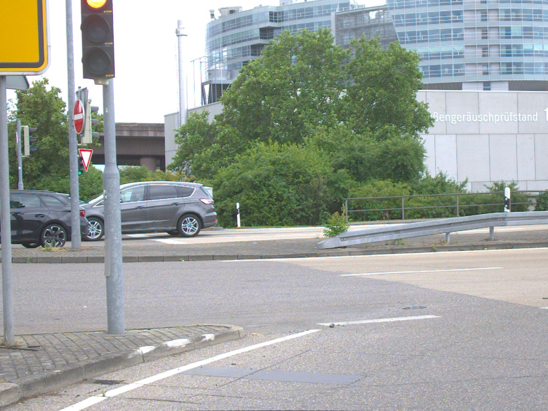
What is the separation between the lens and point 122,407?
7.90 m

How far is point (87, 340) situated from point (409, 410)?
399 cm

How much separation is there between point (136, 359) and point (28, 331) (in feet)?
11.8

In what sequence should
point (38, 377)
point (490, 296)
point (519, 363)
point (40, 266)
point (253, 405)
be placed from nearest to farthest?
point (253, 405) → point (38, 377) → point (519, 363) → point (490, 296) → point (40, 266)

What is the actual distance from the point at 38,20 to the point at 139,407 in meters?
3.93

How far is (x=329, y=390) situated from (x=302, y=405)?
0.62 metres

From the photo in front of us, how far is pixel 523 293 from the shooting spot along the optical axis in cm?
1630

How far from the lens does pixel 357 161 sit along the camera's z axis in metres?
53.5

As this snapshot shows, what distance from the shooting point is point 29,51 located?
33.5 feet

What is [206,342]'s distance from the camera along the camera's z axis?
35.5 ft

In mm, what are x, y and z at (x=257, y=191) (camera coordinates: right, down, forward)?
(-704, -618, 50963)

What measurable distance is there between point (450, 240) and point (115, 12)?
17.0 meters

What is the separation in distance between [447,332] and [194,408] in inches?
193

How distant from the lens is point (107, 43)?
35.6 ft

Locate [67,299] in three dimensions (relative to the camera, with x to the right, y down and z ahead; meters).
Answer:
(-2.83, 1.29, 16.10)

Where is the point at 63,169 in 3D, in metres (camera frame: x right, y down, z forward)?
(-10.21, -1.73, 56.87)

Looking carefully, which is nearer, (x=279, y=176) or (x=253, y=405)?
(x=253, y=405)

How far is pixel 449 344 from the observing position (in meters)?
11.4

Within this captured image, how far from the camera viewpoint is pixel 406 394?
8453mm

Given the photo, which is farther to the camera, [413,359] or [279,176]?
[279,176]

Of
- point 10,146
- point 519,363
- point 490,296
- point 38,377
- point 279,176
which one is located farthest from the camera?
point 10,146

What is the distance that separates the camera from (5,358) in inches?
376

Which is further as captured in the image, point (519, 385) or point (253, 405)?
point (519, 385)
